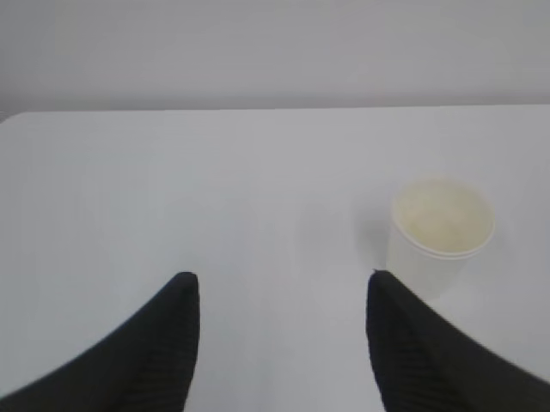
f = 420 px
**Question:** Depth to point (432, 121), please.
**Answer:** Point (432, 121) sits about 0.501 m away.

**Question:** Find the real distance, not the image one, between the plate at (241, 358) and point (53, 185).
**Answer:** I can't see the plate here.

